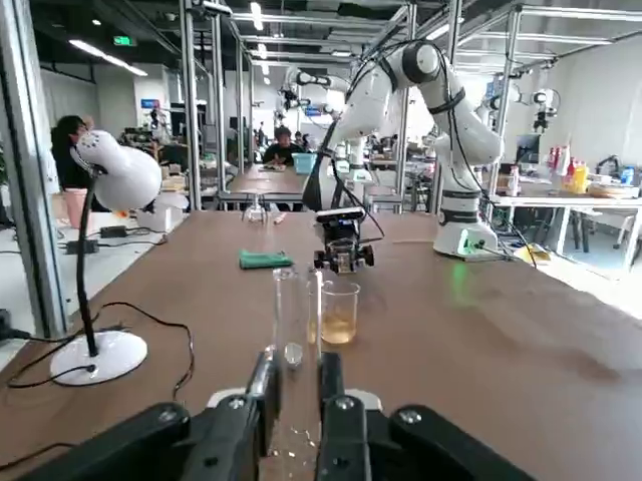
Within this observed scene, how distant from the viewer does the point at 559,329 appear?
77.8 centimetres

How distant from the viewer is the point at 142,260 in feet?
3.691

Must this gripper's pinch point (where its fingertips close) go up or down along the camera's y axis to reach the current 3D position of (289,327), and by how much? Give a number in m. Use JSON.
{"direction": "up", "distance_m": 0.021}

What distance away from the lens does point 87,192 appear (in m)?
0.555

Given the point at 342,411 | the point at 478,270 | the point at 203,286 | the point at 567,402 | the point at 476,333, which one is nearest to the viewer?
the point at 342,411

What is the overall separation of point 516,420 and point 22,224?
0.808 meters

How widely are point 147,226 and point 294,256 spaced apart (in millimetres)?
667

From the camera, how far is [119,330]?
717 mm

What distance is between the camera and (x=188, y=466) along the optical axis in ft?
0.254

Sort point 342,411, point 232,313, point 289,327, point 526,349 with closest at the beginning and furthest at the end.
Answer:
point 342,411
point 289,327
point 526,349
point 232,313

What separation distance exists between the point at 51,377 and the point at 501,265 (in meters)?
1.127

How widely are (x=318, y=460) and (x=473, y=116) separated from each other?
120.4 centimetres

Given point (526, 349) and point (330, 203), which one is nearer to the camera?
point (526, 349)

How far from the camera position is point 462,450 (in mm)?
89

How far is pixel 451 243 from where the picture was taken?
123.7 centimetres

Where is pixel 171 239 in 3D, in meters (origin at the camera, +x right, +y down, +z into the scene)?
(-0.528, -0.021, 1.352)

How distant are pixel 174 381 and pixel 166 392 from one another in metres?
0.025

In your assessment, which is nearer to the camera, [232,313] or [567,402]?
[567,402]

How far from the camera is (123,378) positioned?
586 millimetres

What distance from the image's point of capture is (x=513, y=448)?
18.56 inches

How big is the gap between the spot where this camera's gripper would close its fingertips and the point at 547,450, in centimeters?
46.6

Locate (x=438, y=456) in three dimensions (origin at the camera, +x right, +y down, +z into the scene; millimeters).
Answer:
(27, 48, 88)

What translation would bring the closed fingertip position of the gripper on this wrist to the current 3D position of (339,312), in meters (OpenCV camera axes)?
(0.038, 0.067, 0.537)

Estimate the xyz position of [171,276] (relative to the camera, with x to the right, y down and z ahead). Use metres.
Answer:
(-0.396, 0.079, 1.014)

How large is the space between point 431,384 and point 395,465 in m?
0.540

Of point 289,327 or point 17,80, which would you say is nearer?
point 289,327

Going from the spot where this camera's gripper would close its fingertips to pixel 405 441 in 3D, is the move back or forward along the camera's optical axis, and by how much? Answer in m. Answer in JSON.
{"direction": "back", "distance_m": 0.059}
